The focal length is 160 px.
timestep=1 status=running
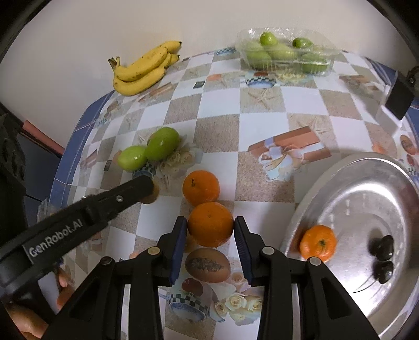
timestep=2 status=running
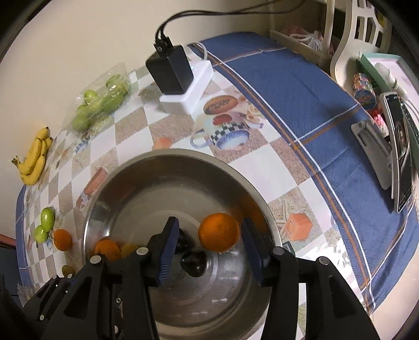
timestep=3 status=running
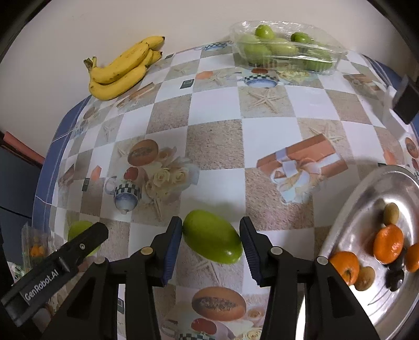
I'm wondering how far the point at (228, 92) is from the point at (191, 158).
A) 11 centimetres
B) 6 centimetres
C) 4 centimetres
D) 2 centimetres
A)

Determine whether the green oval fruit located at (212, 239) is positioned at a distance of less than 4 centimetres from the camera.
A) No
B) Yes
A)

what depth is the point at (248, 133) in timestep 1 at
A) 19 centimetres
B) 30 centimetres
A)

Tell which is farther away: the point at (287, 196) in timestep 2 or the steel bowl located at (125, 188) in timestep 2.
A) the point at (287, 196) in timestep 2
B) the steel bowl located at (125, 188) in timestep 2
B)

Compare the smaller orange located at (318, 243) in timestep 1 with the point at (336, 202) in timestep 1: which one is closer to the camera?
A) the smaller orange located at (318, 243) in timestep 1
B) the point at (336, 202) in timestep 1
A)

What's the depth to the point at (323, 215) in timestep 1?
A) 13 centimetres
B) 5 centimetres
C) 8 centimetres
A)

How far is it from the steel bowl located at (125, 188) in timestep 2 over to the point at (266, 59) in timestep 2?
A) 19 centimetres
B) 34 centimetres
B)

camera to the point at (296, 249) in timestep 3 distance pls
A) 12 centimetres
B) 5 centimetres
A)

